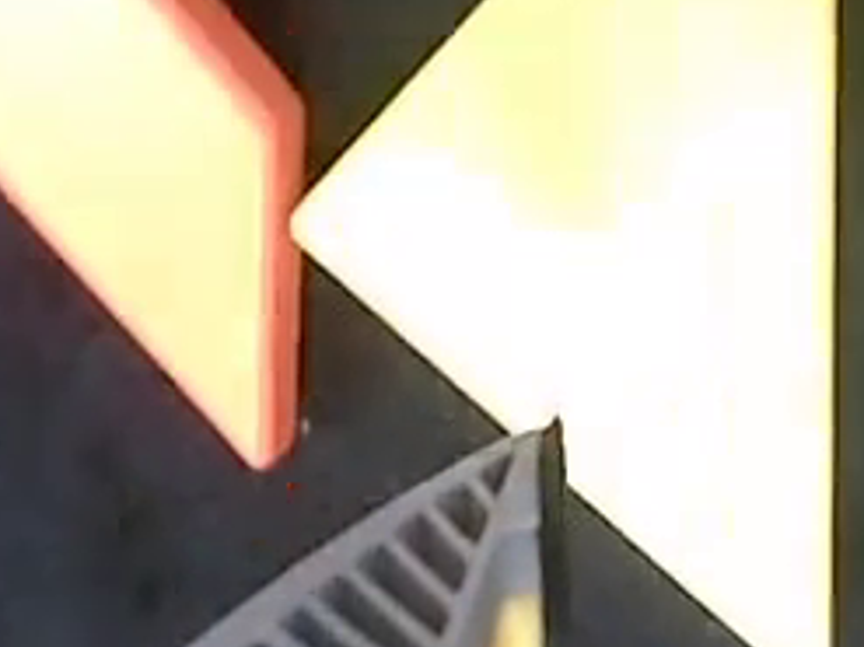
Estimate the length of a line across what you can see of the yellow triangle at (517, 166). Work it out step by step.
Real size ≈ 4.6 cm
Endpoints: (334, 165), (834, 169)
Size in pixels = √((834 - 334)² + (169 - 165)²) = 500 px
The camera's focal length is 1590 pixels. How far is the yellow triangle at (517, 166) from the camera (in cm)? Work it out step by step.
Distance from the camera = focal length × real size / size in pixels = 1590 × 4.6 / 500 = 14.6 cm
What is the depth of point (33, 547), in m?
0.17
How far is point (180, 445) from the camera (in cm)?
16.2
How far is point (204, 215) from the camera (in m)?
0.15
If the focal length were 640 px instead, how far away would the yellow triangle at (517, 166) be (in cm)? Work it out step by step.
Distance from the camera = focal length × real size / size in pixels = 640 × 4.6 / 500 = 5.9 cm
